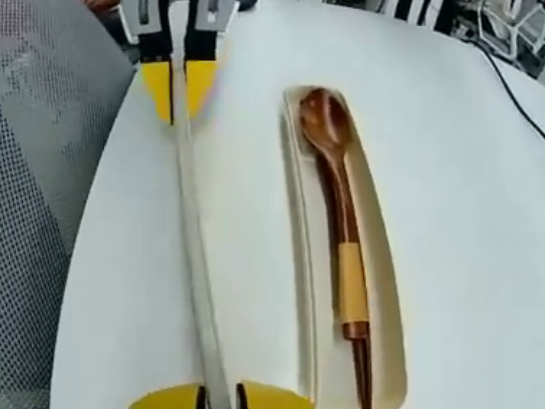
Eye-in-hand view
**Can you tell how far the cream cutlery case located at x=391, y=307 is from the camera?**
The cream cutlery case located at x=391, y=307 sits about 6.1 in away.

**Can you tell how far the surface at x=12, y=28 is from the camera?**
The surface at x=12, y=28 sits about 5.4 in away.

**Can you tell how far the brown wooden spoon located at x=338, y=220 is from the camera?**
The brown wooden spoon located at x=338, y=220 sits about 7.3 in away.

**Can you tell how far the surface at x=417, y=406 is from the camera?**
The surface at x=417, y=406 sits about 5.5 in away.

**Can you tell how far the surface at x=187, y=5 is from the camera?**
The surface at x=187, y=5 sits about 16.0 in away.

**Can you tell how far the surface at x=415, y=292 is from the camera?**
The surface at x=415, y=292 sits about 7.1 in away.

